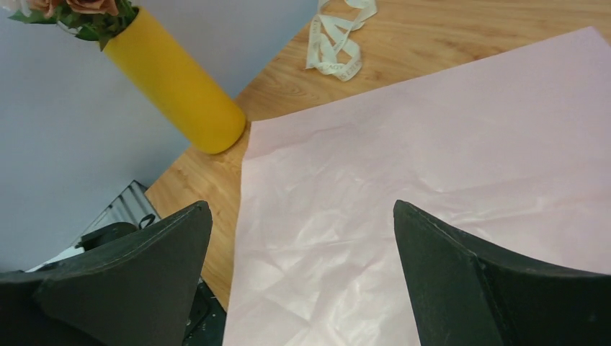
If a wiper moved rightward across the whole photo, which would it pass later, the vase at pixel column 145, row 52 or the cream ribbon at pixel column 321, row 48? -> The cream ribbon.
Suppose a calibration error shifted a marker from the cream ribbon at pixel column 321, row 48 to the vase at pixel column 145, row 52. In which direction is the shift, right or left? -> Left.
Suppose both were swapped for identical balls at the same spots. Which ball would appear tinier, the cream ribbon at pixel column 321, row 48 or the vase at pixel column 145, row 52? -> The cream ribbon.
